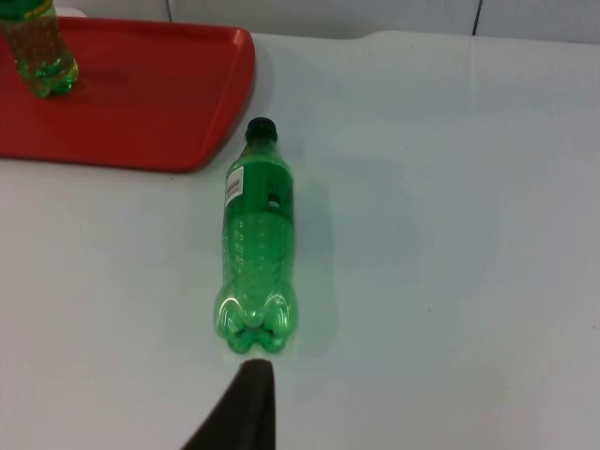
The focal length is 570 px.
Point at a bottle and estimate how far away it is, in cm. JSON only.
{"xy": [255, 308], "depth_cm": 40.7}
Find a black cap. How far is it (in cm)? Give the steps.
Location: (261, 127)
Opposite edges: (248, 128), (276, 129)
Span in the image = √((276 - 248)² + (129 - 128)²) = 28 px
Actual span ≈ 2.7 cm
Distance = focal length · actual span / span in the image = 570 · 2.7 / 28 = 55.0 cm
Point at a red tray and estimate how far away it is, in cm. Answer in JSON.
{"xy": [155, 102], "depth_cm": 63.7}
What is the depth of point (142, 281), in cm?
48.5
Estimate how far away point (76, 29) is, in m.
0.733
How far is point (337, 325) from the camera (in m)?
0.455
